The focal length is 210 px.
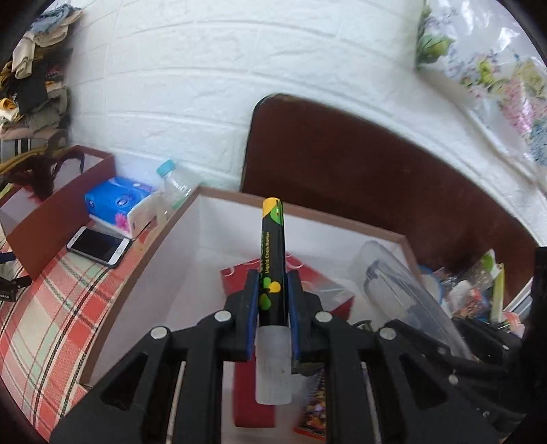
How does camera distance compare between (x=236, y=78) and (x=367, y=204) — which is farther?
(x=367, y=204)

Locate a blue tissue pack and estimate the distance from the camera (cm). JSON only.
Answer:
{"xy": [118, 202], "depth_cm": 27.6}

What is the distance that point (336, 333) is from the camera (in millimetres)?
63

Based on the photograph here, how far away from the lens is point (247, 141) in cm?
26.3

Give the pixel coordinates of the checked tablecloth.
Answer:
[44, 324]

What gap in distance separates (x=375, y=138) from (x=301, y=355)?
25.8cm

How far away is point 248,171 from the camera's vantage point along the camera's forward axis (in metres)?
0.284

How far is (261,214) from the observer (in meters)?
0.275

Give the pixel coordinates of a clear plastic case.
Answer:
[407,290]

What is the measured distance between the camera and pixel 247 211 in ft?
0.900

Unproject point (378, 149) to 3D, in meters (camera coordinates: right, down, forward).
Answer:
(0.133, -0.094, 0.238)

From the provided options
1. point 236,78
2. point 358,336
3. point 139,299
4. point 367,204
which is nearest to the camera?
point 358,336

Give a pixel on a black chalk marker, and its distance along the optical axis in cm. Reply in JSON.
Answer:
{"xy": [272, 260], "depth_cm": 10.5}

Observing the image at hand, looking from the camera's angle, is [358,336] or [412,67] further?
[412,67]

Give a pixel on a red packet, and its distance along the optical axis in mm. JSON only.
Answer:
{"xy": [328, 290], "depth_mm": 216}

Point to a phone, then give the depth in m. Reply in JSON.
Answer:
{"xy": [99, 245], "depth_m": 0.255}

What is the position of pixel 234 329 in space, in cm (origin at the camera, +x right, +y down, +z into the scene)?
(-1.6, 4.0, 7.0)

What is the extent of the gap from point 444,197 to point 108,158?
0.592m

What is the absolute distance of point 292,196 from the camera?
0.966ft

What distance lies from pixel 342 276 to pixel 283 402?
0.875 feet

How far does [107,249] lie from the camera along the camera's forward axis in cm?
25.8

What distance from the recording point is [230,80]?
22.7 cm

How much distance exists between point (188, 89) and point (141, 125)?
0.108 m
